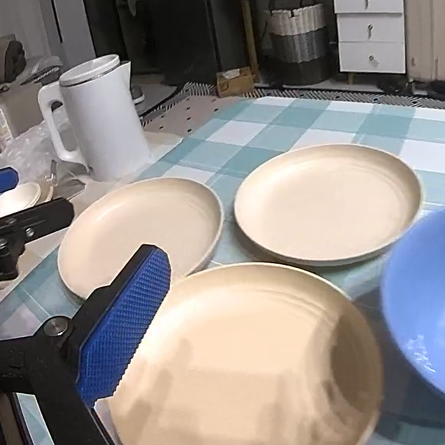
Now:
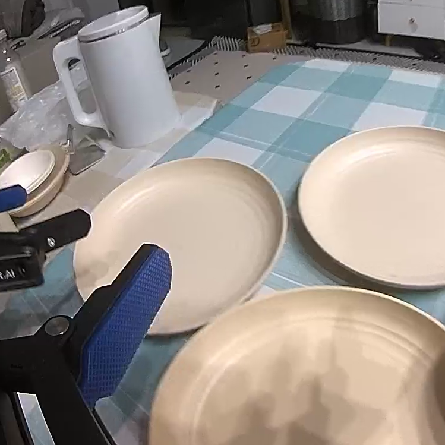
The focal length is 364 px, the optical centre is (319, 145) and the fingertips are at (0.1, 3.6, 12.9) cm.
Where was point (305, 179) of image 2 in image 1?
[240, 190]
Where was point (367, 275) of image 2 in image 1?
[288, 257]
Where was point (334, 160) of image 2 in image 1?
[266, 174]
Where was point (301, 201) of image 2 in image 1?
[236, 207]
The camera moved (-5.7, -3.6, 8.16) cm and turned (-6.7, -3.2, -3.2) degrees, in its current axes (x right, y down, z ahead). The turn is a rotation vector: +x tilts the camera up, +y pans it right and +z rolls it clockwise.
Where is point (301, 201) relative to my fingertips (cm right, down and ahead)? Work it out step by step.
Match in image 1: (236, 207)
Lens distortion: small
With the camera's turn undone = (236, 207) rotated by (6.7, 3.2, 3.2) degrees = (256, 159)
Parallax in x = 256 − 301 = -45 px
Pixels from centre = 256 − 319 = -63 px
Depth = (focal length × move right − pixels from centre × move ahead) ÷ parallax = (364 × (-5.7) − (-63) × 8.16) ÷ (-45) = (-2074.8 − (-514.08)) ÷ (-45) = -1560.72 ÷ (-45) = 34.7 cm
Right of the camera = (x − centre x) × depth ÷ focal length = (301 − 319) × 34.7 ÷ 364 = -1.7 cm
Down from the camera = (y − centre y) × depth ÷ focal length = (201 − 145) × 34.7 ÷ 364 = 5.3 cm
From the fingertips = (right, down, depth) − fingertips = (-1.7, 5.3, 34.7) − (0.1, 3.6, 12.9) = (-1.8, 1.7, 21.8) cm
Between the fingers? no
